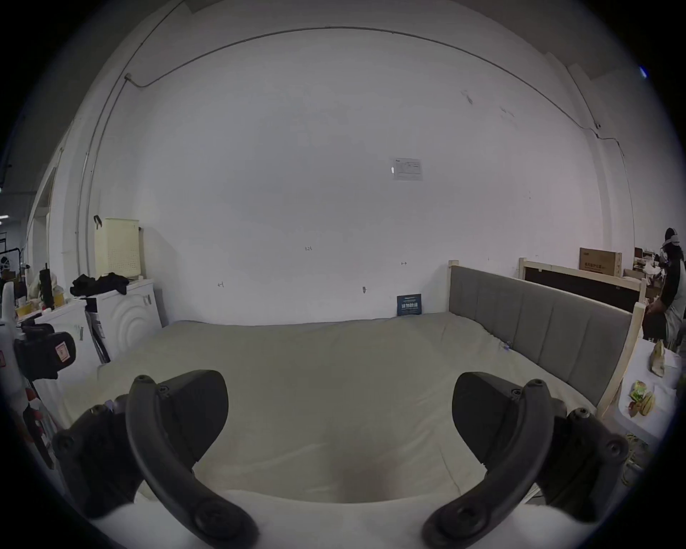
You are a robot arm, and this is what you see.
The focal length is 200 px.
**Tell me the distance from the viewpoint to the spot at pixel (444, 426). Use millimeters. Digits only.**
396

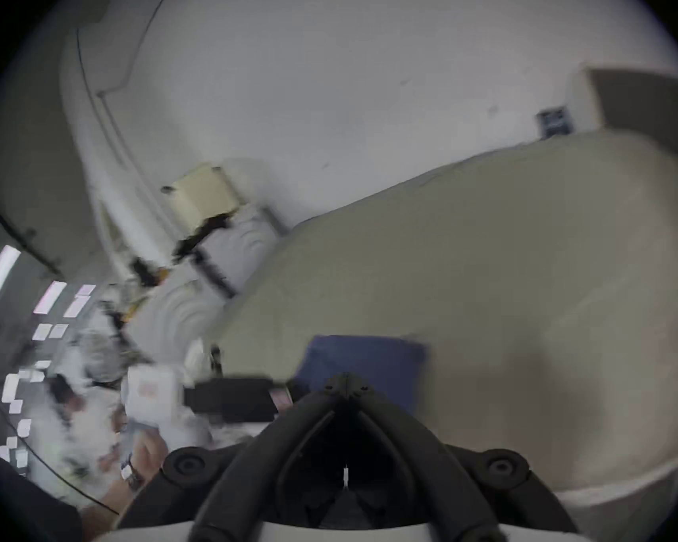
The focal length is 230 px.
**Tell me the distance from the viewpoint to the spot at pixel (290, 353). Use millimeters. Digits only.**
487

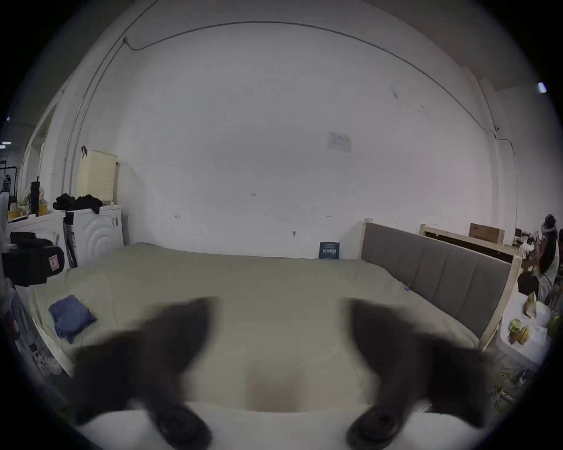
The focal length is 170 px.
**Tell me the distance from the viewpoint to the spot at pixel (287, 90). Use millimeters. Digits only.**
1128

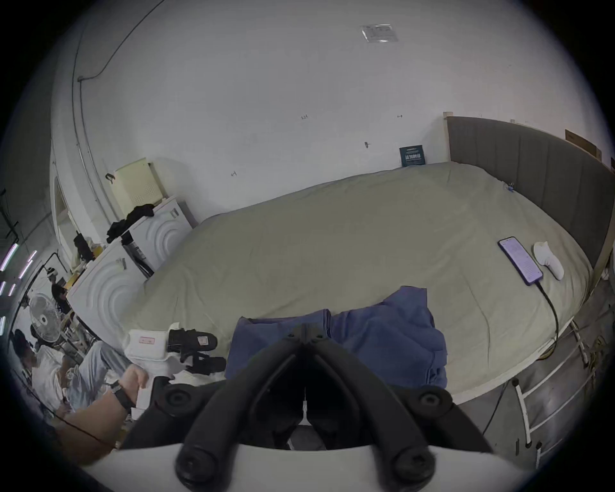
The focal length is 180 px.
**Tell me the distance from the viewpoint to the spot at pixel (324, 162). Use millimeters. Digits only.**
1130

